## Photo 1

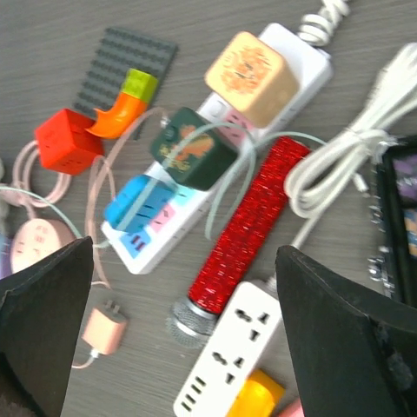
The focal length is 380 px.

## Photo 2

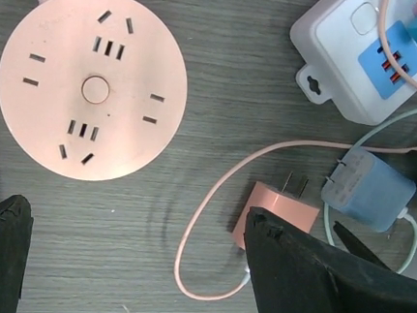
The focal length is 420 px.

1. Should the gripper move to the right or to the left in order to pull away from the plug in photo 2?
left
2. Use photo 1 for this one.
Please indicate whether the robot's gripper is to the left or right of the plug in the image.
right
